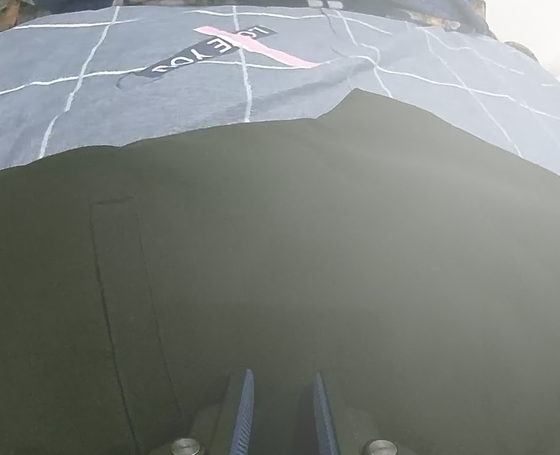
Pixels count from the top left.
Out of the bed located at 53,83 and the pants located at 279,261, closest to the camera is the pants.
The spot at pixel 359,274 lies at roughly fourteen centimetres from the camera.
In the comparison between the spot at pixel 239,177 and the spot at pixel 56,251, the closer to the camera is the spot at pixel 56,251.
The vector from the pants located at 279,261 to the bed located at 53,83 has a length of twenty-two centimetres.
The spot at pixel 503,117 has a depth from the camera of thirty-two centimetres.
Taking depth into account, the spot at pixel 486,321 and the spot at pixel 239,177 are thirteen centimetres apart.
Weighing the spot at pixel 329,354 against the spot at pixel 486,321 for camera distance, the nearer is the spot at pixel 329,354.
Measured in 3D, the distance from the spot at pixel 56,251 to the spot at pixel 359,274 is twelve centimetres.
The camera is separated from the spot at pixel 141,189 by fourteen centimetres.
